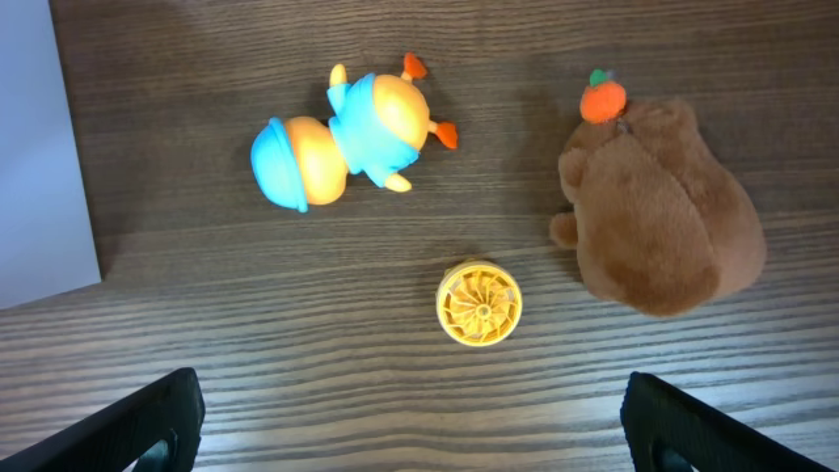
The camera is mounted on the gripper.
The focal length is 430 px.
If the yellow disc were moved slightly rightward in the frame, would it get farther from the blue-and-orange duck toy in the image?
yes
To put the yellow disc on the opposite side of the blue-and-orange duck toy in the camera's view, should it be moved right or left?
left
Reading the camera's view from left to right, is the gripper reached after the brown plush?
no
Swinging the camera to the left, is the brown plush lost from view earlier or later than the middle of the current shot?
earlier
